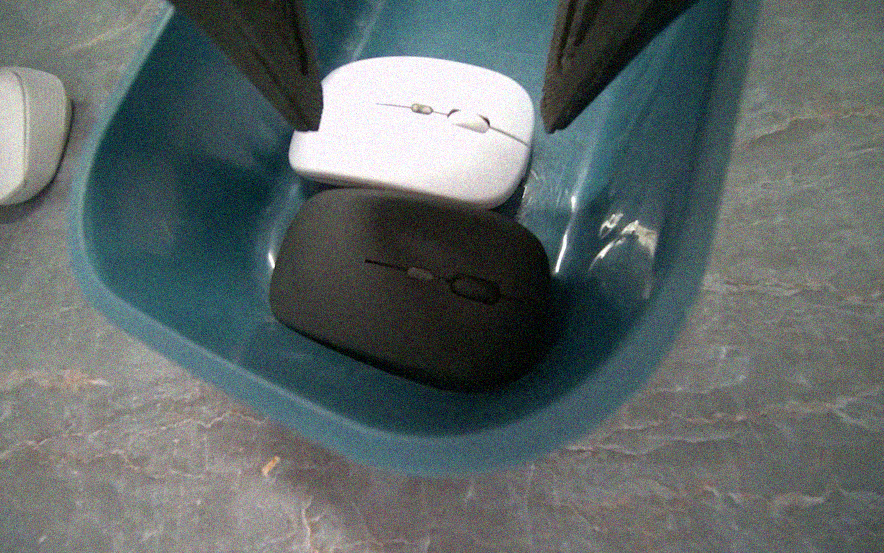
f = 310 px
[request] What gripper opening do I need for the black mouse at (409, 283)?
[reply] 0.057 metres
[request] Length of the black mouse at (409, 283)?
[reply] 0.104 metres
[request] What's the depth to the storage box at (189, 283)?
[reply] 0.103 metres
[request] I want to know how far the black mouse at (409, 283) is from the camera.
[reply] 0.105 metres
